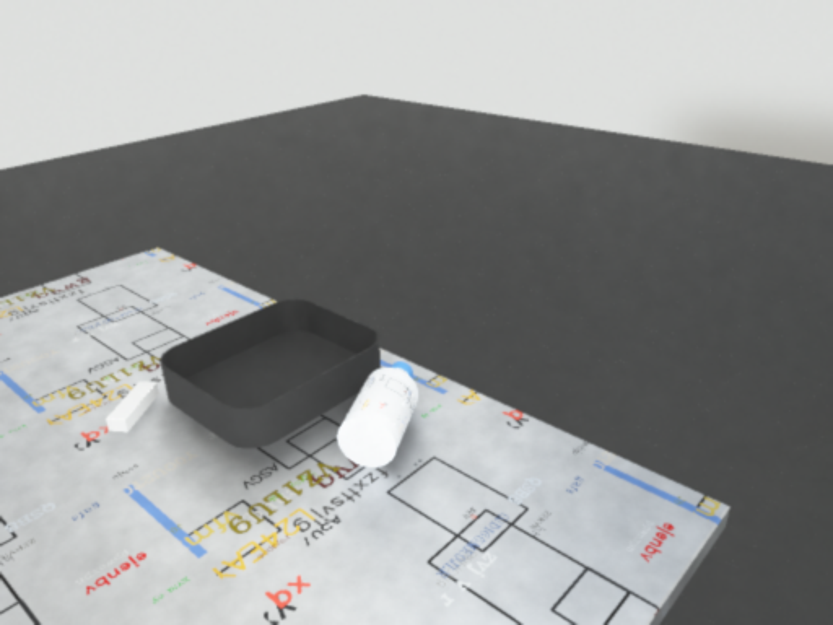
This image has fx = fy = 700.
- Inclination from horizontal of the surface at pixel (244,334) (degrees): 90°
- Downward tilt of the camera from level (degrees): 27°
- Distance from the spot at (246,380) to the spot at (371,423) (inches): 10 inches
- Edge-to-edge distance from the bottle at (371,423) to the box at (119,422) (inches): 10 inches
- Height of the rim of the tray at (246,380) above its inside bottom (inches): 2 inches
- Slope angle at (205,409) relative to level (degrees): 90°
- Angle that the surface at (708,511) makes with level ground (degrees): 0°
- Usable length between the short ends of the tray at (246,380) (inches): 9 inches
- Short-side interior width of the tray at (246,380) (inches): 8 inches
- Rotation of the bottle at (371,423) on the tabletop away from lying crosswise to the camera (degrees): 76°
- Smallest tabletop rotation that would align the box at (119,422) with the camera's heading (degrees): 8°
